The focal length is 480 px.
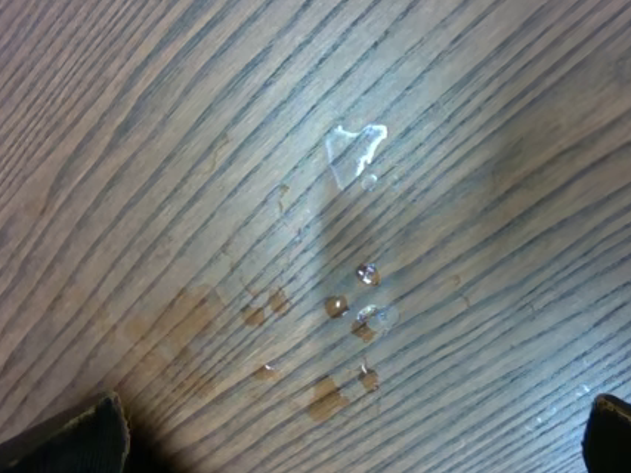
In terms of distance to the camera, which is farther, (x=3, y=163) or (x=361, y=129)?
(x=3, y=163)

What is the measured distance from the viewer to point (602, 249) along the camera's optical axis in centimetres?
16.7

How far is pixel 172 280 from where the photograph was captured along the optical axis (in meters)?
0.214

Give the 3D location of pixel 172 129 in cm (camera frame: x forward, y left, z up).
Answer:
(19.9, 5.7, 4.3)

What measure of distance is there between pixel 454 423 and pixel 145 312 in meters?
0.143

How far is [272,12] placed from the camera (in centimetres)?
18.0

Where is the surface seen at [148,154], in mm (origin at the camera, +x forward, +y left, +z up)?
(204, 68, 34)

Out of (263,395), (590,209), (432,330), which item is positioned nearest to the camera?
(590,209)

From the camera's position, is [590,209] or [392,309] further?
[392,309]

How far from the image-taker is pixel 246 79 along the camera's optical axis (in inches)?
7.38

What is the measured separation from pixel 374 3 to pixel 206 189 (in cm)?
9.7

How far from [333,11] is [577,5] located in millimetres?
83

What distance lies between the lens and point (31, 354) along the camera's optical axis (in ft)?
0.795

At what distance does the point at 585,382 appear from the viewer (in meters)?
0.178

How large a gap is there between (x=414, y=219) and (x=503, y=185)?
3.5cm

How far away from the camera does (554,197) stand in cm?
16.8

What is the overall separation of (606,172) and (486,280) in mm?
57

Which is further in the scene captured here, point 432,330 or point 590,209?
point 432,330

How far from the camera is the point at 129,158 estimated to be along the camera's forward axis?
207 mm

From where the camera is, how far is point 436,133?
174mm

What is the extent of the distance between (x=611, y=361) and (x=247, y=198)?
0.156m

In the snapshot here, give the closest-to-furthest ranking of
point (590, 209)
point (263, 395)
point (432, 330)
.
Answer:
point (590, 209), point (432, 330), point (263, 395)

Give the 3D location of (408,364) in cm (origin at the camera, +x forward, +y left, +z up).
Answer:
(19.5, -3.9, -5.3)
